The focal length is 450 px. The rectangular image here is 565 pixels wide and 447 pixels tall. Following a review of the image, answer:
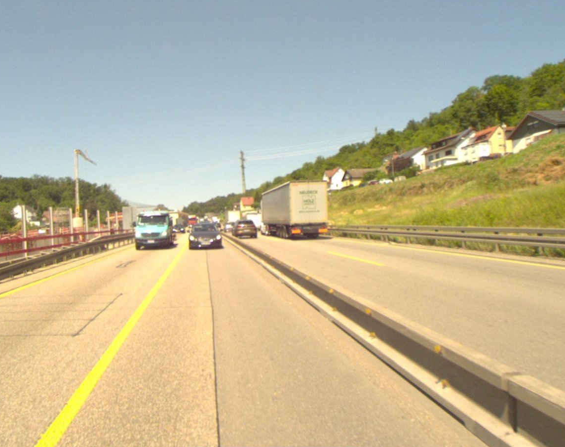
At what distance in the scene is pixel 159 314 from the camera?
779cm

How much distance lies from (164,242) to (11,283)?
1283 centimetres

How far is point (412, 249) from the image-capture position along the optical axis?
20.9 metres

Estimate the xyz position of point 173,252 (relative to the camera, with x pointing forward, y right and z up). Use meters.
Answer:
(23.36, -5.98, -1.54)

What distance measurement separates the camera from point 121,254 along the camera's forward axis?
22.5 metres

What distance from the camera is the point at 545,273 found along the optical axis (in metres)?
12.8

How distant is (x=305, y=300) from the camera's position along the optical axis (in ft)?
28.0

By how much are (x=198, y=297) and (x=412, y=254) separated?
11.4m

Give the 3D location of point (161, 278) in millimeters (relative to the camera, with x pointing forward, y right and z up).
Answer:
(12786, -3647, -1618)

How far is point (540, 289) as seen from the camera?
10314 mm

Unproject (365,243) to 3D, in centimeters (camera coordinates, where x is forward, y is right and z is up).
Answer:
(2559, 416, -111)

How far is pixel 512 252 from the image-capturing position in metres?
16.3

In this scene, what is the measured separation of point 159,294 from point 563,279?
30.6 ft

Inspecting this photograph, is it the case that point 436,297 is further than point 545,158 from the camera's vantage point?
No

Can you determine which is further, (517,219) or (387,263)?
(517,219)

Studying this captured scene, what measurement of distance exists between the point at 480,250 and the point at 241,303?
39.3 feet

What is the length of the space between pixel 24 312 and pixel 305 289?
5487mm

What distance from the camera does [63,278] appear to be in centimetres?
1317

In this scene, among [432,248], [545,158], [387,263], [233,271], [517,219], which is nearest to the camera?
[233,271]

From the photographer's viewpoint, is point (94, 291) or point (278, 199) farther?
point (278, 199)

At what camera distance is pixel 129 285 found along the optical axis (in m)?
11.6

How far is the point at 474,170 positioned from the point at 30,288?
77.7 m

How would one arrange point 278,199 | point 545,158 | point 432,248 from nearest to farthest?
point 432,248
point 278,199
point 545,158
